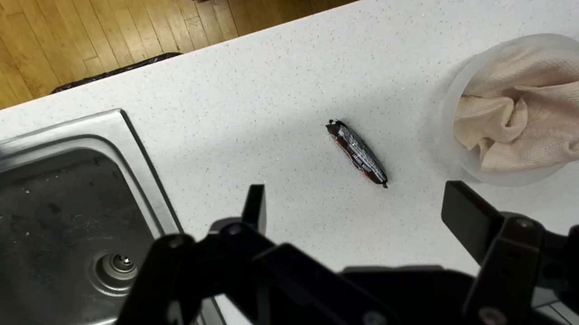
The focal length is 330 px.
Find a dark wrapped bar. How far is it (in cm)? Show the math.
Location: (357, 153)
Endpoints: (332, 119), (386, 187)
Size in pixels = √((386 - 332)² + (187 - 119)²) = 87 px
Real size ≈ 13.5 cm
Depth = focal length × real size / size in pixels = 330 × 13.5 / 87 = 51.2 cm
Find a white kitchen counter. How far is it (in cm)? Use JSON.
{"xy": [253, 144], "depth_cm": 49.9}
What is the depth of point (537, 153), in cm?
44.1
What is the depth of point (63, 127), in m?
0.465
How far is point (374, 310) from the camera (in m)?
0.071
